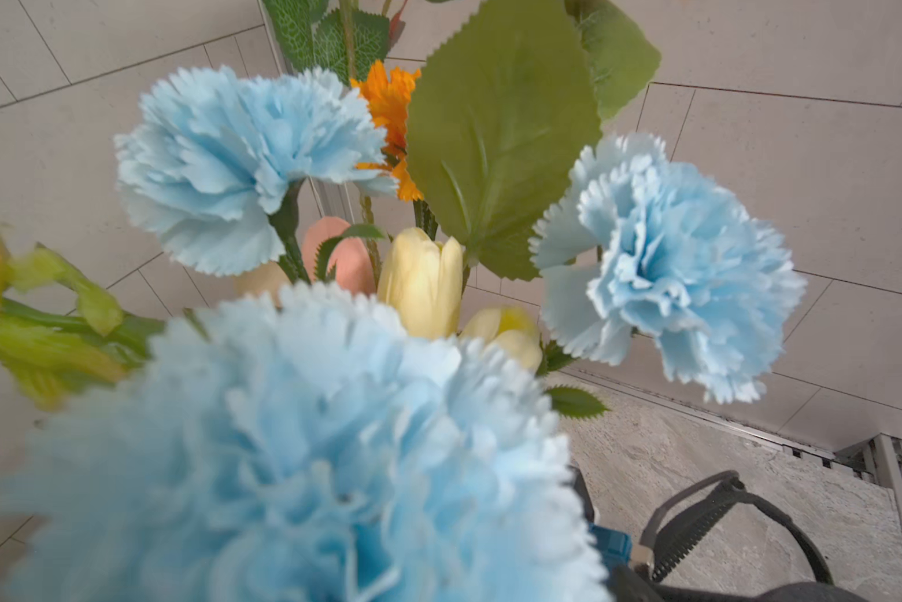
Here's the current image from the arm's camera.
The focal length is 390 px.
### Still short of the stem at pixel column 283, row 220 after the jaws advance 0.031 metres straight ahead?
Yes.

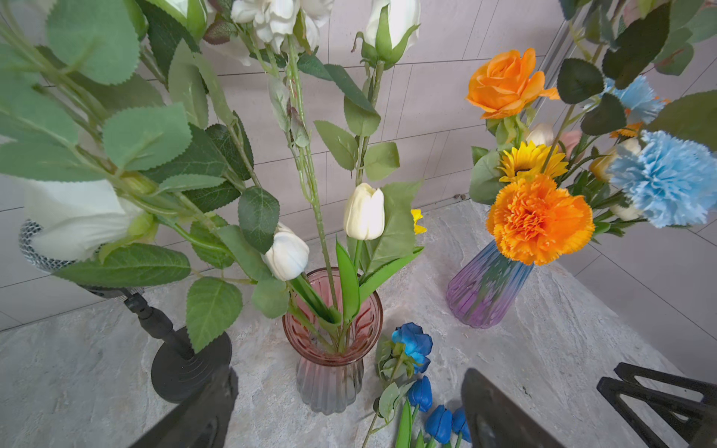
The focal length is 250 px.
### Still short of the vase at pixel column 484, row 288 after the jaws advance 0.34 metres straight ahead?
No.

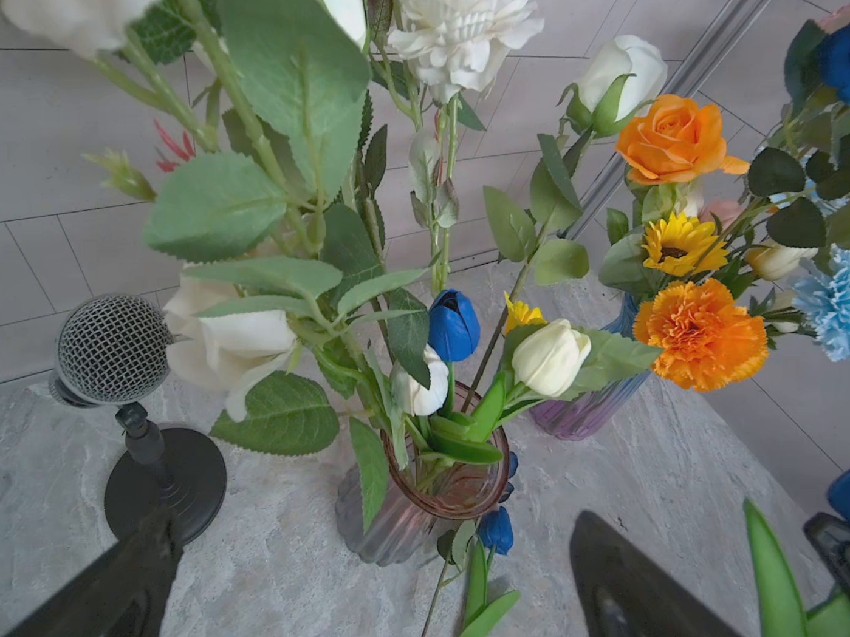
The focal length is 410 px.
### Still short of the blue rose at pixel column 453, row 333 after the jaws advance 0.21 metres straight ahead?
No.

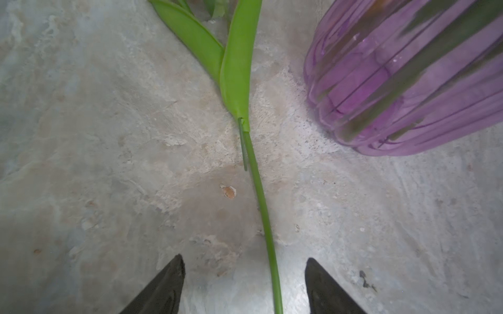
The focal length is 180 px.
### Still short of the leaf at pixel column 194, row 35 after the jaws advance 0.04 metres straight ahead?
Yes.

